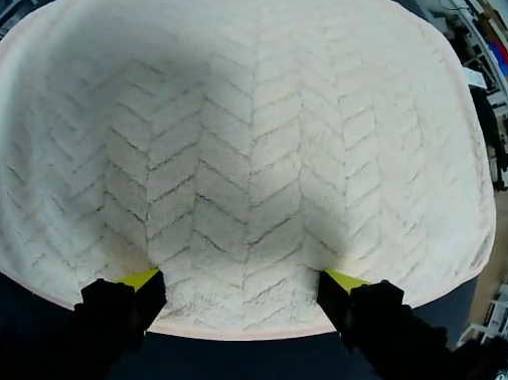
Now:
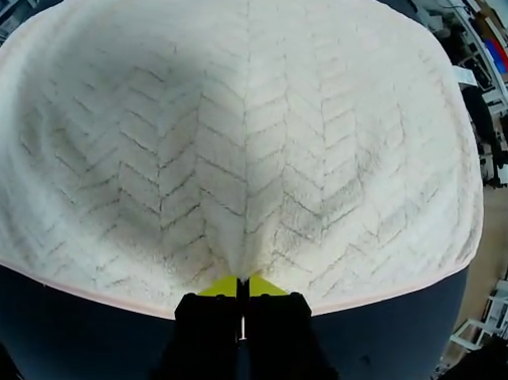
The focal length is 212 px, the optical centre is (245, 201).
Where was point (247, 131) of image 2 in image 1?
[255, 132]
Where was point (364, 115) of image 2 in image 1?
[381, 113]
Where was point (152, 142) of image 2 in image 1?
[145, 140]
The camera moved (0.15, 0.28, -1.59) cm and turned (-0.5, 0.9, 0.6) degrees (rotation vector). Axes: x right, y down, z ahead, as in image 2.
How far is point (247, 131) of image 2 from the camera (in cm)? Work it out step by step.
Match in image 1: (255, 132)
Lens distortion: small
Without the rotation = (255, 132) rotated by (0.5, -0.9, -0.6) degrees = (251, 130)
Disparity in x = 251 - 247 = 4 px, too small to triangulate
Estimated depth ≈ 11.8 cm
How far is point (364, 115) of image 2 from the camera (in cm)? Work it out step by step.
Match in image 1: (381, 113)
Lens distortion: too large to triangulate
Estimated depth ≈ 12.7 cm
